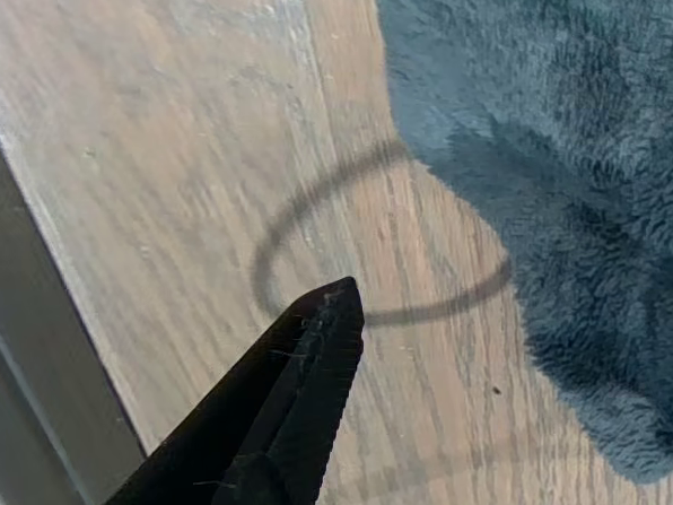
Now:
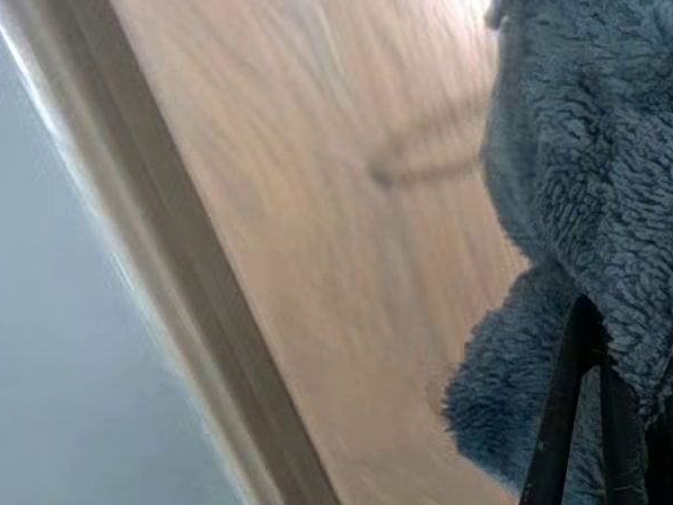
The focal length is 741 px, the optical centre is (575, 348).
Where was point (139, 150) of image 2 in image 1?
[9, 371]
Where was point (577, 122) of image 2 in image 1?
moved
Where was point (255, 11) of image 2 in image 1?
[230, 183]
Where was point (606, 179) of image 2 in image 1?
moved
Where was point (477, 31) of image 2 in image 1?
hidden
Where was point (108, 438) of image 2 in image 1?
out of view
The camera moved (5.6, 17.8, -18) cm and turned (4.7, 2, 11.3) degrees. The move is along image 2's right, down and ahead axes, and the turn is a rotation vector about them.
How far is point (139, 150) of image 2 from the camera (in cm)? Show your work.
In image 1: (9, 371)
Lens distortion: too large to triangulate
Depth ≈ 41.6 cm
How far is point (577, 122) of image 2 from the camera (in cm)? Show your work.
In image 1: it moved, so can't triangulate
Depth ≈ 11.5 cm
